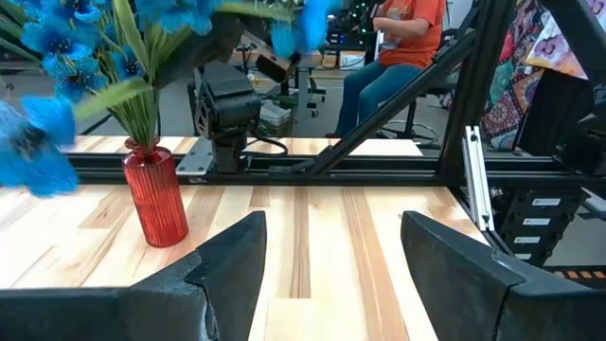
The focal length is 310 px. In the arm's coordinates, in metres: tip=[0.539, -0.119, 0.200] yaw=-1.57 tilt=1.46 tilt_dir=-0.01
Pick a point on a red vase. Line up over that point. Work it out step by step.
Red vase: at (148, 165)
Spot straight below the gripper: below the picture
Error right in the picture: about -0.177 m
Error up in the picture: about 0.208 m
Picture right, in the arm's axes = (cos(yaw), sin(yaw)) = (cos(-1.57), sin(-1.57)) = (0.001, -1.000)
Picture up, in the arm's axes = (-sin(yaw), cos(yaw)) = (1.000, 0.001)
Move = error right * picture right + error up * picture up = -0.177 * (0.001, -1.000) + 0.208 * (1.000, 0.001) = (0.208, 0.177) m
Goal = tip + move = (0.539, -0.119) + (0.208, 0.177) = (0.747, 0.058) m
Distance to move = sqrt(0.208^2 + 0.177^2) = 0.273 m
Lined up already (within 0.02 m)? 0.273 >= 0.02, so no
